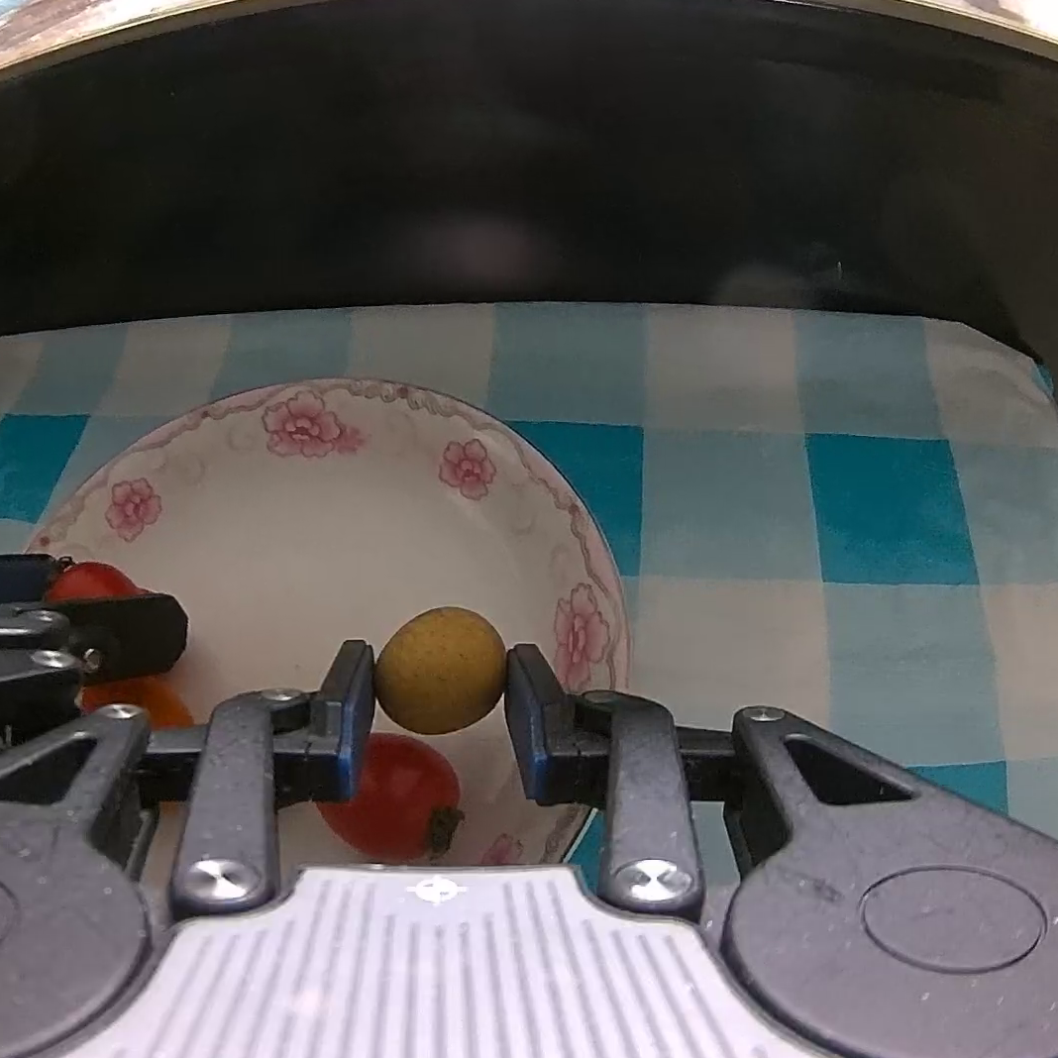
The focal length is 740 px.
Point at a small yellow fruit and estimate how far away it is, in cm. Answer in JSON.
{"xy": [444, 667], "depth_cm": 13.2}
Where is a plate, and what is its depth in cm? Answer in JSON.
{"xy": [312, 514], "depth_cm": 22.9}
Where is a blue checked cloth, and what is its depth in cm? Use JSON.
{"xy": [846, 519], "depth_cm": 20.5}
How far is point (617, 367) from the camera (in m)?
0.253
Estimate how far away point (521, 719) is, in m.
0.112
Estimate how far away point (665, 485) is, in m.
0.225
